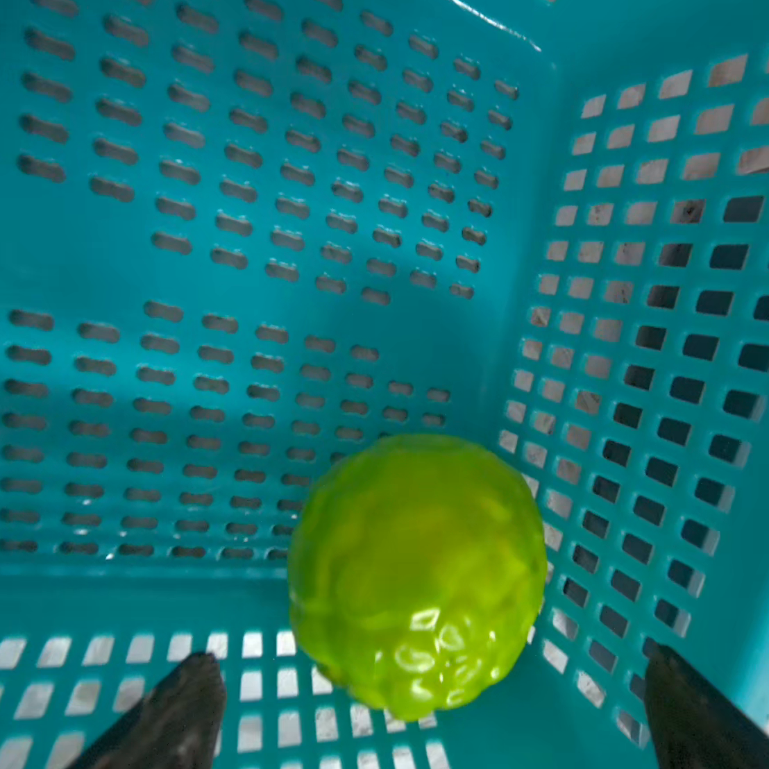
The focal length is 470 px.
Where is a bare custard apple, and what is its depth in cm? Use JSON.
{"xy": [414, 575], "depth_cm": 10.8}
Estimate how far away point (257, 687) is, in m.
0.138
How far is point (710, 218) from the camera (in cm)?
11.8
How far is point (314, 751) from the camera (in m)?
0.128
